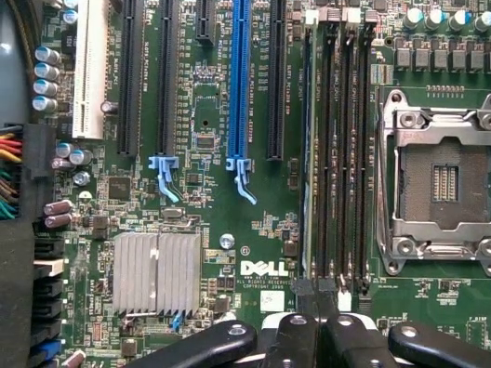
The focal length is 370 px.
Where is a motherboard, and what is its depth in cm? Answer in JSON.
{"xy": [213, 44], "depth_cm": 20.6}
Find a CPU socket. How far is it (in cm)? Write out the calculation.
Location: (451, 179)
Endpoints: (445, 260), (448, 108)
Span in pixels = sqrt((448 - 445)^2 + (260 - 108)^2) = 152 px
Real span: about 8.5 cm
Depth = focal length * real span / span in pixels = 370 * 8.5 / 152 = 20.7 cm
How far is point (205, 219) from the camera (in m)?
0.205
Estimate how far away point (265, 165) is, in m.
0.207
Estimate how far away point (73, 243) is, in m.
0.204
